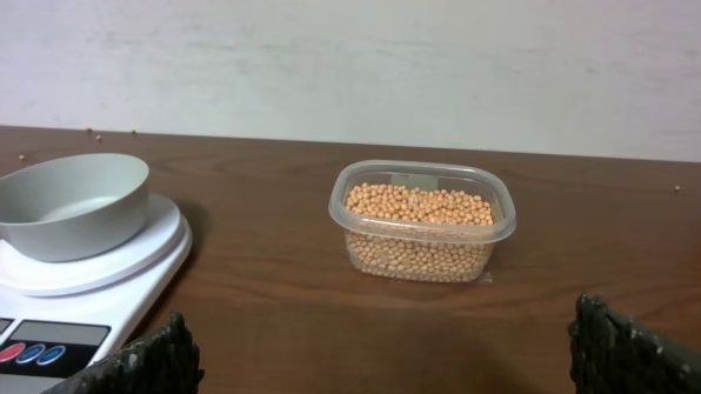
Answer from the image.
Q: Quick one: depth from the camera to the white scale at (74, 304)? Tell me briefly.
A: Depth: 0.283 m.
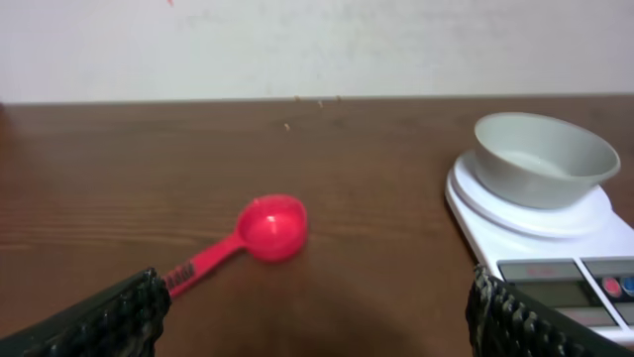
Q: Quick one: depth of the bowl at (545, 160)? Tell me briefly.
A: Depth: 0.345 m.
